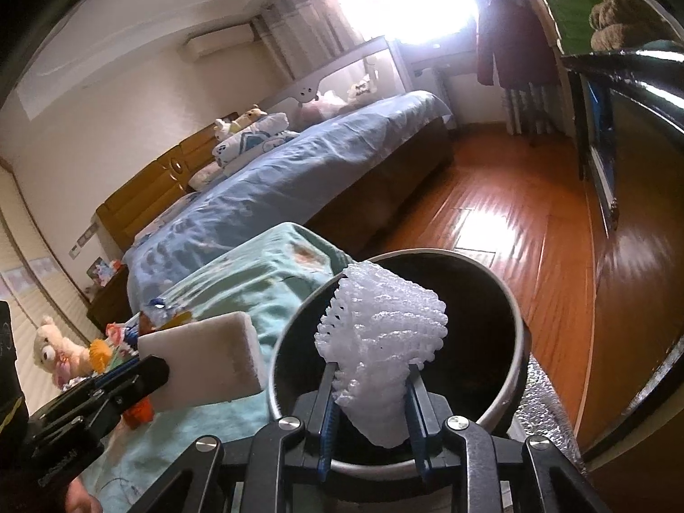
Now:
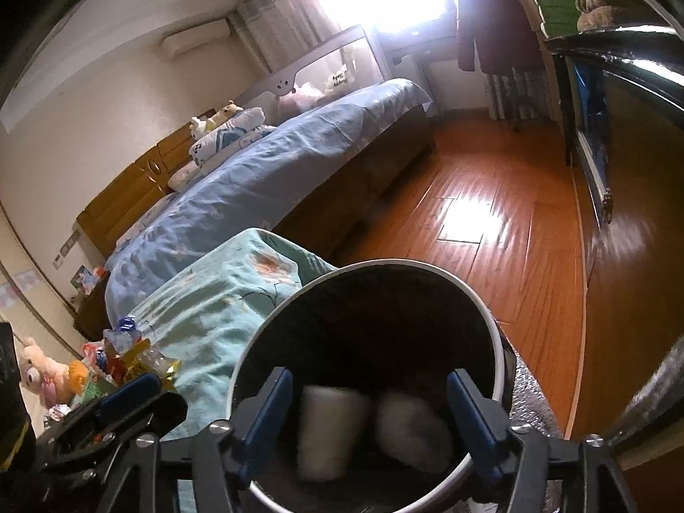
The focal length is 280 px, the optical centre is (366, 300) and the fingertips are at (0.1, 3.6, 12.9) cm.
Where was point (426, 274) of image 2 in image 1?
[460, 262]
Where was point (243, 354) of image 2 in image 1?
[285, 328]
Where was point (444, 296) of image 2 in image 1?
[475, 282]
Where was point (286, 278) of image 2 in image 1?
[321, 269]
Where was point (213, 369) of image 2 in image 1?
[257, 338]
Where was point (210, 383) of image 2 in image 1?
[254, 351]
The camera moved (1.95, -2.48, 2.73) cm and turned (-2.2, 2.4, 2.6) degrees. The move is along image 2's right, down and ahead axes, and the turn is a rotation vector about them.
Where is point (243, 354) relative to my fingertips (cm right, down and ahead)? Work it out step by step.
Match in image 1: (285, 328)
Lens distortion: too large to triangulate
Depth ≈ 20.3 cm
Right of the camera ≈ -9.7 cm
Down from the camera ≈ 4.2 cm
From the fingertips = (right, down, depth) - fingertips = (-9.7, 4.2, 20.3) - (0.1, 3.6, 12.9) = (-9.8, 0.6, 7.4) cm
Between the fingers? no
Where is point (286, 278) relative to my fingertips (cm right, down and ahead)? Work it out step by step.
Match in image 1: (321, 269)
Lens distortion: too large to triangulate
Depth ≈ 32.7 cm
Right of the camera ≈ -9.6 cm
Down from the camera ≈ -2.7 cm
From the fingertips = (right, down, depth) - fingertips = (-9.6, -2.7, 32.7) - (0.1, 3.6, 12.9) = (-9.7, -6.3, 19.8) cm
Between the fingers? no
